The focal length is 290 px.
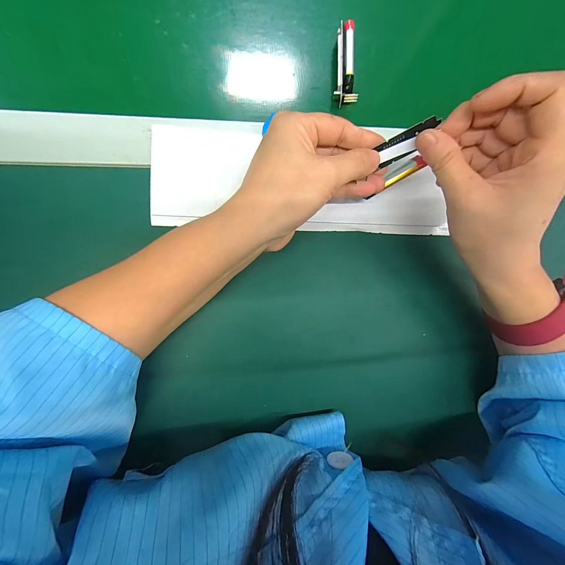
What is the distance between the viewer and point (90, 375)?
0.151 meters

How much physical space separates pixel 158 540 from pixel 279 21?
1.036 metres

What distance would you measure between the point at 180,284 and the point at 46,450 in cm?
10.3

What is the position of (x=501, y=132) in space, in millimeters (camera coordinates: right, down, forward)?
(137, -94, 175)

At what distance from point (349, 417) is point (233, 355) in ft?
0.363

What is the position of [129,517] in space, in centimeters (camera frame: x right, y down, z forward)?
(-7.0, 10.7, 13.3)

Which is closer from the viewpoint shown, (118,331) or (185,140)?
(118,331)

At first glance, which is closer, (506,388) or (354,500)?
(354,500)

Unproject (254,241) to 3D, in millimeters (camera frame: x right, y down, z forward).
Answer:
(-17, -25, 171)

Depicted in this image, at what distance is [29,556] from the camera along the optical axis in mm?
111

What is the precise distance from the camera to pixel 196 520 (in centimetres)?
13.6

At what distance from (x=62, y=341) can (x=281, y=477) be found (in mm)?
142

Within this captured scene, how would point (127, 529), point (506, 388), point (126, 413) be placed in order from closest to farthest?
point (127, 529), point (126, 413), point (506, 388)

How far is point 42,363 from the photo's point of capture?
0.142 m

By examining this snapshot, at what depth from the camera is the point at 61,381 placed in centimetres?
14.2

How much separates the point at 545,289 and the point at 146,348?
0.269m

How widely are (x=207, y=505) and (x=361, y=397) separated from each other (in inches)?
5.88

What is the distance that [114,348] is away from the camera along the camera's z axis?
0.160 meters

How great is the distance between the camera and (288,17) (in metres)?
0.754

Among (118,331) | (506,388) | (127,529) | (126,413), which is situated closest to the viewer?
(127,529)

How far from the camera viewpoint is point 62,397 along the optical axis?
14.2 cm

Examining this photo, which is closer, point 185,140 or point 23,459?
point 23,459

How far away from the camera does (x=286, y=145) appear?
6.56 inches
